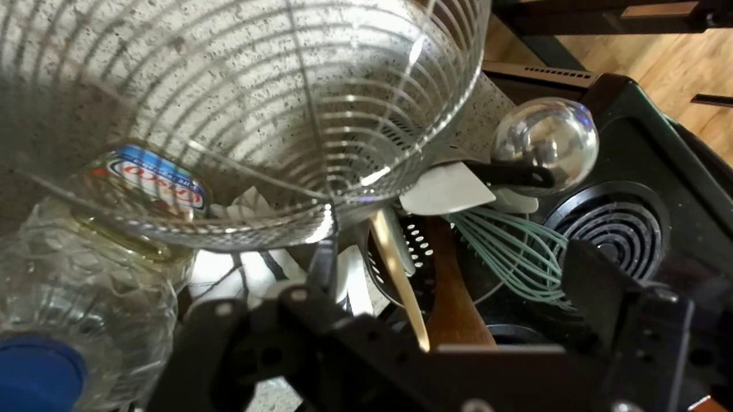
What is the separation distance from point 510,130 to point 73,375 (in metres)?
0.246

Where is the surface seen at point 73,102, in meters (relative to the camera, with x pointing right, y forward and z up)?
(-0.261, 0.369, 0.092)

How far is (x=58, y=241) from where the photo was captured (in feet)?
0.700

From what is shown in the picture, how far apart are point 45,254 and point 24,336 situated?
0.127 ft

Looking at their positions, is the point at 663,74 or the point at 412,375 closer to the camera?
the point at 412,375

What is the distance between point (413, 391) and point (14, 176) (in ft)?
1.494

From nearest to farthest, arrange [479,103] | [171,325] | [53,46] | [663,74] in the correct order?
[171,325] → [53,46] → [479,103] → [663,74]

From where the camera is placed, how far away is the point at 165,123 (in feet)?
1.280

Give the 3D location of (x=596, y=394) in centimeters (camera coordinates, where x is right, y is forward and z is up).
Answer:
(4.0, 7.3, -3.3)

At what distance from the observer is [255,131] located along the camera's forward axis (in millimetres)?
410

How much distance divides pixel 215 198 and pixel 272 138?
8.0cm

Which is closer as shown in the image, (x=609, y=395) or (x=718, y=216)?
(x=609, y=395)

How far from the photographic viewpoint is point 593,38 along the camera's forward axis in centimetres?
135.1

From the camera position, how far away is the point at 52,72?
358 millimetres

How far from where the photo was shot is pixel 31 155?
37.6 cm

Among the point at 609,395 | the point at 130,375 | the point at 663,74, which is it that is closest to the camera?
the point at 609,395

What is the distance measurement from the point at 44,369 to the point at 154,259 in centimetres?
10.2

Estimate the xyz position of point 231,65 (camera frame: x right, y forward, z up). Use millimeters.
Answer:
(-127, 385, 130)

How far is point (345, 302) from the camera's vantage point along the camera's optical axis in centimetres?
47.9

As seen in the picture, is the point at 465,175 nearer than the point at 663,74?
Yes

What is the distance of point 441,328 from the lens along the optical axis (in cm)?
28.7

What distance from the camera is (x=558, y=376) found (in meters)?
0.088

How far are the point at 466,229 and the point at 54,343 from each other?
25.0 cm
